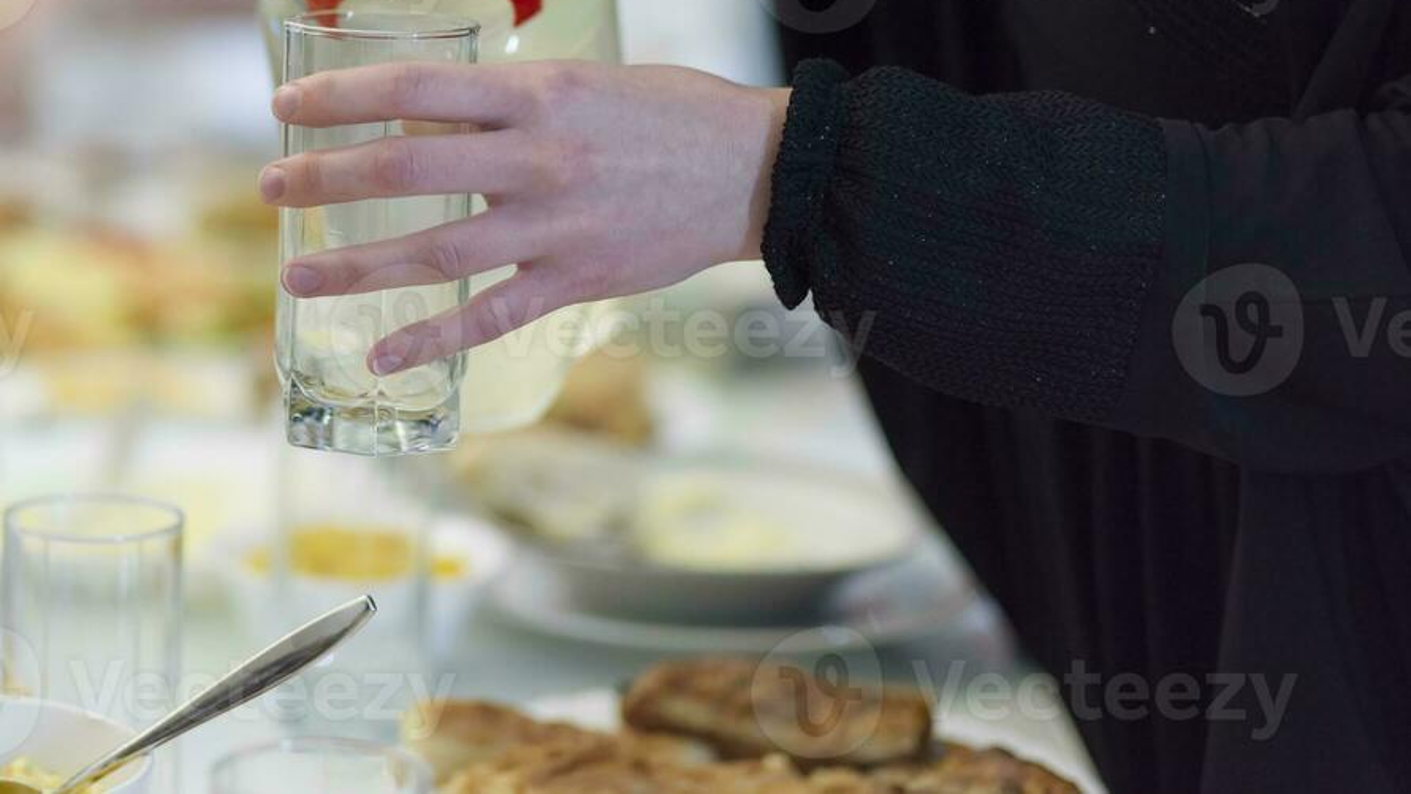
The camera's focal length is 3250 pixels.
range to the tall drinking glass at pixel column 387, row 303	98 cm.
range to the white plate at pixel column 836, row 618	141 cm.
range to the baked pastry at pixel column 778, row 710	112 cm.
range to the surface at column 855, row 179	96 cm.
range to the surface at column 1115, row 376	97 cm.
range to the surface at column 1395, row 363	97 cm.
